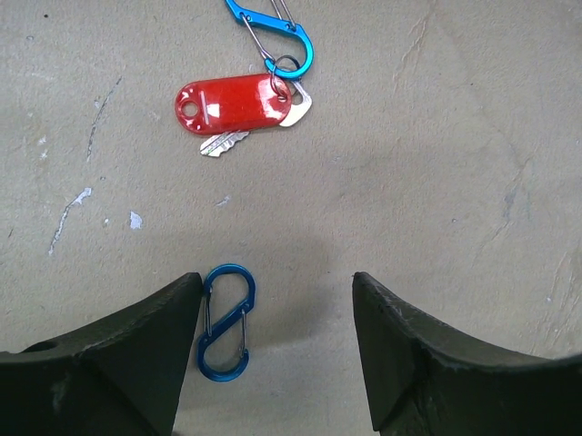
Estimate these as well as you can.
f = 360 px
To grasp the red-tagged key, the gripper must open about 0.9 inches.
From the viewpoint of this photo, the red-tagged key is 5.8 inches away.
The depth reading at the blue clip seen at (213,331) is 6.0 inches.
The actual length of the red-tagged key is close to 1.9 inches.
